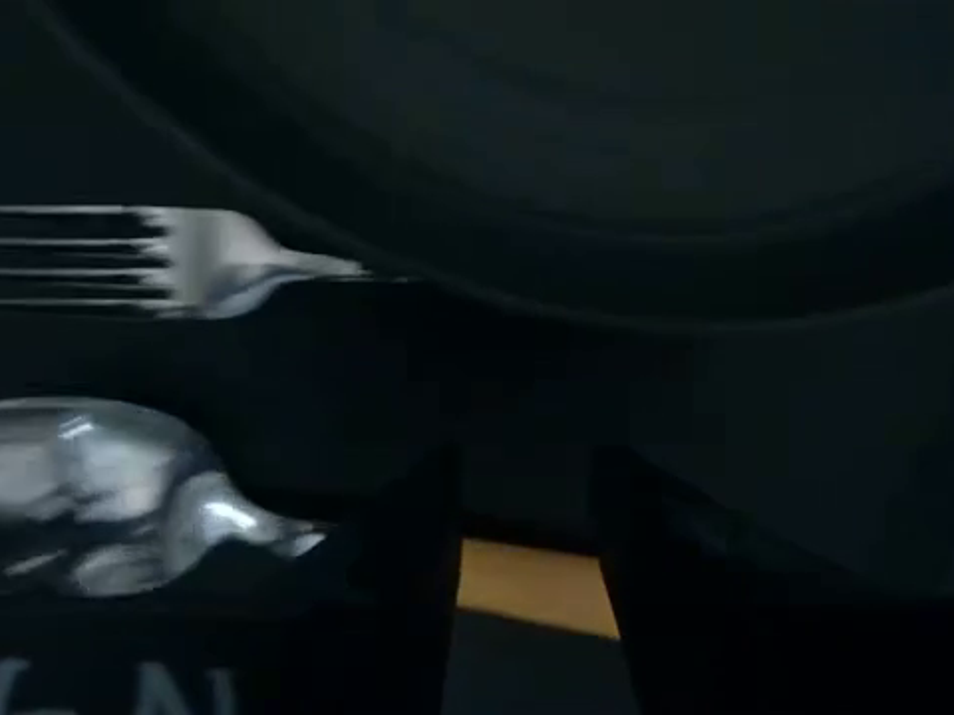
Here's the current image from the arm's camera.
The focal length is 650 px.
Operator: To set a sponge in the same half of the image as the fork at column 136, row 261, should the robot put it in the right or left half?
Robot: left
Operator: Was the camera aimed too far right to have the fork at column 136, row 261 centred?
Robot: yes
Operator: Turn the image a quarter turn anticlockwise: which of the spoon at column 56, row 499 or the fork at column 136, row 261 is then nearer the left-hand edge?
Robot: the fork
